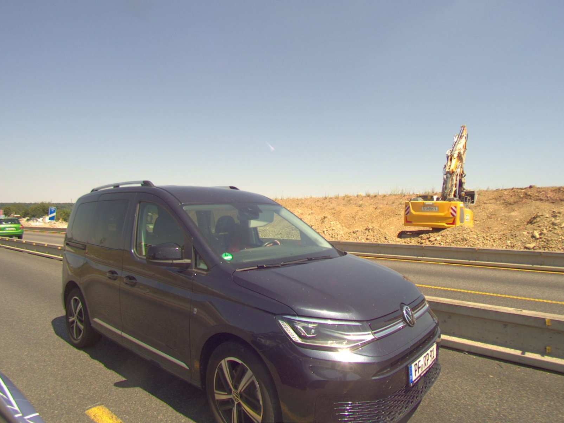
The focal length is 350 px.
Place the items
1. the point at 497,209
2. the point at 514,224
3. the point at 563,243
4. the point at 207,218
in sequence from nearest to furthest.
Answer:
the point at 207,218 → the point at 563,243 → the point at 514,224 → the point at 497,209

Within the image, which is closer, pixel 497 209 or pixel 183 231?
pixel 183 231

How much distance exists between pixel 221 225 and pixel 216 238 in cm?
21

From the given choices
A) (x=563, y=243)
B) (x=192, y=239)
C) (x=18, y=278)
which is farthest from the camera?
(x=563, y=243)

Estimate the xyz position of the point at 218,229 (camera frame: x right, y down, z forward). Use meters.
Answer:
(-0.86, 0.23, 4.69)

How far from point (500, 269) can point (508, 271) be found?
0.28 m

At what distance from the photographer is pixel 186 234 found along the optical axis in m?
5.34

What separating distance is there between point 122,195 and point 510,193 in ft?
130

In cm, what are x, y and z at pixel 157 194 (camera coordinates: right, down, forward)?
(-174, -24, 490)

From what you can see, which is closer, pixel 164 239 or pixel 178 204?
pixel 178 204

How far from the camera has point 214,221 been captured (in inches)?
181

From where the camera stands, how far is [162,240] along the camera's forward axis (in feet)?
16.6

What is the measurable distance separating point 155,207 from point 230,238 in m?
1.01

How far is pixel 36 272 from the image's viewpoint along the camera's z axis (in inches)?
382

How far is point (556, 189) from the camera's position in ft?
108

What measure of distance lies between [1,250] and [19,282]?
11396mm

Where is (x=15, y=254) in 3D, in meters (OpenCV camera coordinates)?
(-11.16, 1.75, 14.70)

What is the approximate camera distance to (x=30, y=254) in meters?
14.2

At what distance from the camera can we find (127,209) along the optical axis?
4128mm

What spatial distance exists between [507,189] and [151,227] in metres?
40.0

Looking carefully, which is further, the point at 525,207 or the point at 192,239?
the point at 525,207

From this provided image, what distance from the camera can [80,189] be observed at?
463 centimetres

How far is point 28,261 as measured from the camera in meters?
12.5
